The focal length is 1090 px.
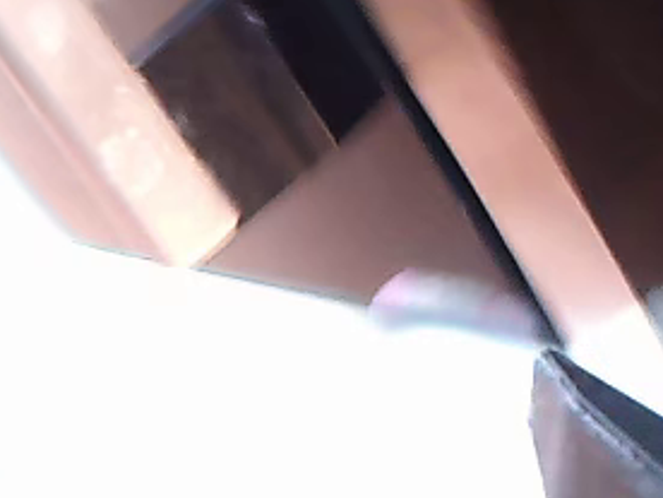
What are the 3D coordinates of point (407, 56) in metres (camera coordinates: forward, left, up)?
(0.203, -0.014, 0.036)

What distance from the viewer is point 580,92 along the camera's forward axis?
18.2cm

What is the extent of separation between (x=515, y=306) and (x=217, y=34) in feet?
0.28

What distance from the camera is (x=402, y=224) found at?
0.25 meters

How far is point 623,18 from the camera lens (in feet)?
0.54

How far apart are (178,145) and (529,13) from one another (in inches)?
3.34

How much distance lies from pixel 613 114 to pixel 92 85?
10.2 centimetres

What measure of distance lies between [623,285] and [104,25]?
0.373 feet

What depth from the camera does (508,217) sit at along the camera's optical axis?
0.717 ft

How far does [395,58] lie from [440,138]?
1.9cm

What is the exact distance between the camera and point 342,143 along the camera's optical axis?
243mm

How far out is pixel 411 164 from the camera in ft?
0.76

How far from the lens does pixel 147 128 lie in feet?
0.74

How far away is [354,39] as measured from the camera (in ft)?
0.71

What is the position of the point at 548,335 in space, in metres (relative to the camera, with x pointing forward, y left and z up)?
(0.243, -0.047, -0.018)

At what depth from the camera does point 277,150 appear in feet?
0.79

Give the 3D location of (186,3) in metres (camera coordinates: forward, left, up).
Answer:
(0.224, 0.030, 0.051)
